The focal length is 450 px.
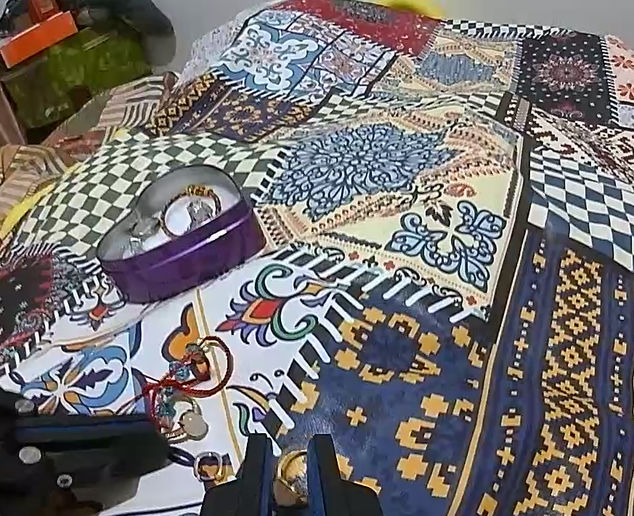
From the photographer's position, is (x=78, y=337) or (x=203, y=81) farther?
(x=203, y=81)

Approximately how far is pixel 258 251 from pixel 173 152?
19.2 centimetres

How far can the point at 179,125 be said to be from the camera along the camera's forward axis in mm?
485

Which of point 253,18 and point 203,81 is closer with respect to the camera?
point 203,81

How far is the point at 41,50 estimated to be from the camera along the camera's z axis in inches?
48.96

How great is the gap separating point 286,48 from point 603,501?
0.600m

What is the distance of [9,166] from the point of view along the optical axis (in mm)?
878

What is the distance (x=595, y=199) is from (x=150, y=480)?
0.295 meters

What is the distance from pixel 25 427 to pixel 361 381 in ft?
0.380

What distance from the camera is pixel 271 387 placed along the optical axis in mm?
156

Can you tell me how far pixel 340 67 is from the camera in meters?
0.557

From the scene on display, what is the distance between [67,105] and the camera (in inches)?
55.00

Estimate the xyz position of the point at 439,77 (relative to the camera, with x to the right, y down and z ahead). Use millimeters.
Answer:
(172, -257, 579)

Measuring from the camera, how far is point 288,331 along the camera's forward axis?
0.176 meters

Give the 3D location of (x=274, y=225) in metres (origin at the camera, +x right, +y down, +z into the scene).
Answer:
(-0.027, -0.021, 0.283)

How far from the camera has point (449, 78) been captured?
0.575m

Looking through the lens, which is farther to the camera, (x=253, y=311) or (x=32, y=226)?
(x=32, y=226)

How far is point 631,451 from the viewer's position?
0.128 metres

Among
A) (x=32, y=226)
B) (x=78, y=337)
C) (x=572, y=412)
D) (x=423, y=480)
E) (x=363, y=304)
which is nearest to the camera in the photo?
(x=423, y=480)

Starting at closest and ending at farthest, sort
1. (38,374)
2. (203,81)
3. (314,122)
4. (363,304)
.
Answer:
1. (363,304)
2. (38,374)
3. (314,122)
4. (203,81)

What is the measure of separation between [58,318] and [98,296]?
0.032 metres

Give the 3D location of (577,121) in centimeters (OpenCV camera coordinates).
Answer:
(32.3, -18.3, 47.5)

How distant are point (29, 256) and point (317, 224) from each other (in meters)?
0.261
